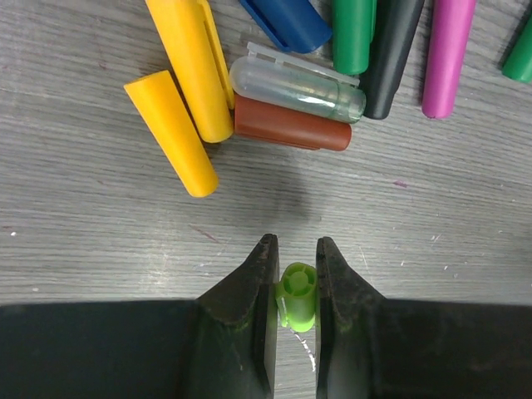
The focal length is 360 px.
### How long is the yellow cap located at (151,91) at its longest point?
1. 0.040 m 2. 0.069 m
1.

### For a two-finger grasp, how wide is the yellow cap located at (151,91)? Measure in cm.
1.1 cm

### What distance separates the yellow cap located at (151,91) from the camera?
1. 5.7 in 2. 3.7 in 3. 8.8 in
2.

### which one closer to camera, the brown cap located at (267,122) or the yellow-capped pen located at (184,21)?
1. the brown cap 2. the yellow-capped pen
2.

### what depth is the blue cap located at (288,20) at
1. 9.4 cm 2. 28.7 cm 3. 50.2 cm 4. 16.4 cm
1.

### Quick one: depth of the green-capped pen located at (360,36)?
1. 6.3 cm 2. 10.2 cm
2.

